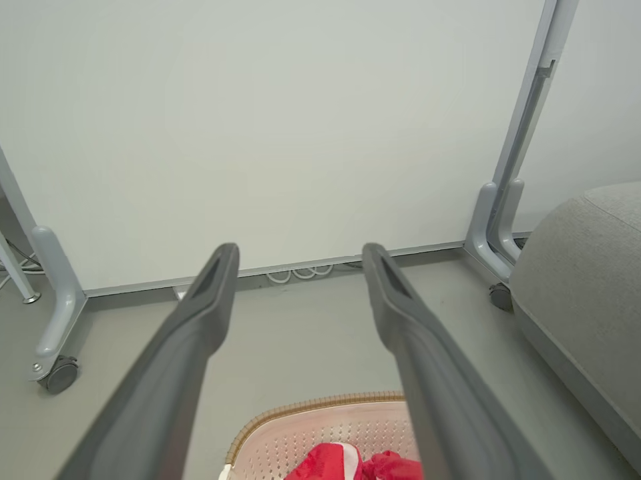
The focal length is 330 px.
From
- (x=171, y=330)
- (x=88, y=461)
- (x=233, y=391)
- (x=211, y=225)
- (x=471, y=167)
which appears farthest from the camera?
(x=471, y=167)

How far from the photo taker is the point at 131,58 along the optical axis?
476mm

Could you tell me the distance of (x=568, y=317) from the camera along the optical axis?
0.511 meters

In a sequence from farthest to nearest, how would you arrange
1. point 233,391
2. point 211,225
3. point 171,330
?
point 211,225 > point 233,391 > point 171,330

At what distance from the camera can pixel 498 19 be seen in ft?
1.854

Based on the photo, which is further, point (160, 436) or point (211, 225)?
point (211, 225)

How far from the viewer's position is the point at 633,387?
41.7 cm

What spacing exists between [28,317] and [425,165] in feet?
3.138

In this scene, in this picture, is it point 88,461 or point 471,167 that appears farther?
point 471,167

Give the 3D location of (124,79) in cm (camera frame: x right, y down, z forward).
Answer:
(-30.7, -25.3, 48.8)

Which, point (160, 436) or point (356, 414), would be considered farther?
point (356, 414)

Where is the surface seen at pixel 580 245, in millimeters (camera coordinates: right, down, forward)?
(387, 8, 489)

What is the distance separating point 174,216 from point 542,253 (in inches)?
26.38

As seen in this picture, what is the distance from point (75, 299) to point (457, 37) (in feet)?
2.936

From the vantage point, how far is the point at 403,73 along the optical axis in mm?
583

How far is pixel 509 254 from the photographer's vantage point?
0.835 metres

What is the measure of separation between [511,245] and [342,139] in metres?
0.543

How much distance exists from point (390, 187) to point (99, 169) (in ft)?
1.842

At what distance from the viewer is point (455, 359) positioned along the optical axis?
0.064 meters

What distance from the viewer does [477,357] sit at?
0.659 meters

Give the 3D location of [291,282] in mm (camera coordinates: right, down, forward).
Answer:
(-74, 106, 830)

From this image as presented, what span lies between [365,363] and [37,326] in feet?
2.361

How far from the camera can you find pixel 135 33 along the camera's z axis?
0.460 meters
